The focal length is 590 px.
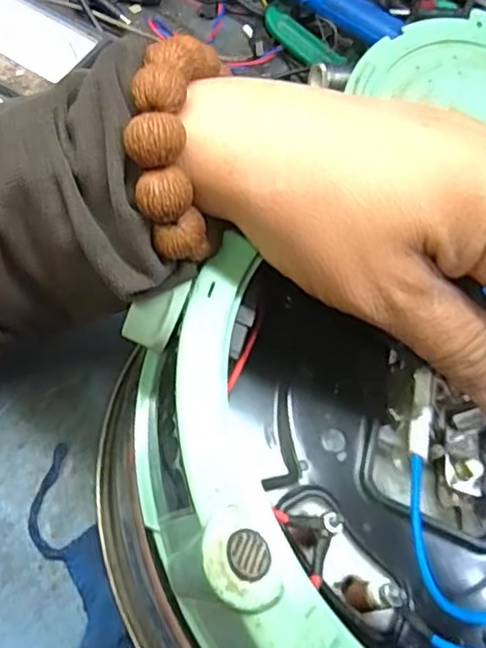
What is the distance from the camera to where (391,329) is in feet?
0.679

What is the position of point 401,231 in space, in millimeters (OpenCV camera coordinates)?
(44, -29, 183)

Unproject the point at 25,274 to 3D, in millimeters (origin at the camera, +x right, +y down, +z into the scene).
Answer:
(-84, -19, 221)

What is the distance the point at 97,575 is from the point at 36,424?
0.079 metres

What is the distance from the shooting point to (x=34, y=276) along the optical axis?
0.726 feet

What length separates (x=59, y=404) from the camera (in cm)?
35.2

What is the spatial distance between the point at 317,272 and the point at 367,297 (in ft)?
0.052

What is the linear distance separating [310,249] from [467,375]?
6.8cm

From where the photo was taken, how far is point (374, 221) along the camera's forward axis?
18.2 cm

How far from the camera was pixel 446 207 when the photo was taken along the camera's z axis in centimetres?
18.1

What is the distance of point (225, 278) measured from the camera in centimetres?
22.4

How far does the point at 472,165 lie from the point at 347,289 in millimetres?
51

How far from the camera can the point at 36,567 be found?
326mm

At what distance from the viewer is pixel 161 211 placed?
182 mm

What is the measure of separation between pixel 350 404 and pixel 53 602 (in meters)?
0.183

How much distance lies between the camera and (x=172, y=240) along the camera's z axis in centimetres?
19.6

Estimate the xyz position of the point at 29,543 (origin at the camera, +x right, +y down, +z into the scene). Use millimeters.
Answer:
(-113, 107, 328)
